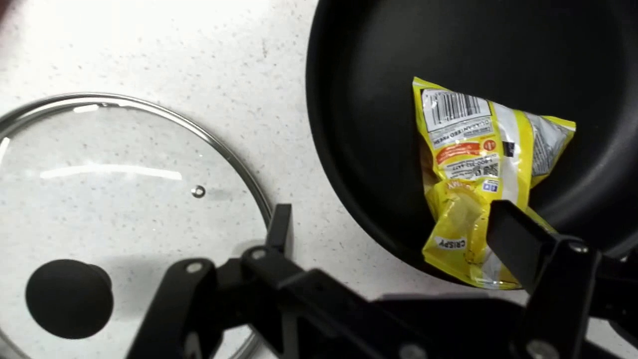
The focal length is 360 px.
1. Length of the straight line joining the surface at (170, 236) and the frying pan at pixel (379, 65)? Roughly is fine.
22 cm
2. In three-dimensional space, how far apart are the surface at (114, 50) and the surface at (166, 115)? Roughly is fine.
6 cm
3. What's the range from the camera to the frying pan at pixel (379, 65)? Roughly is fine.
28 cm
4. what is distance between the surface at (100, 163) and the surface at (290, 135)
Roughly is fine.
16 cm
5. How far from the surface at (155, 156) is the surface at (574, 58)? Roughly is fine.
34 cm
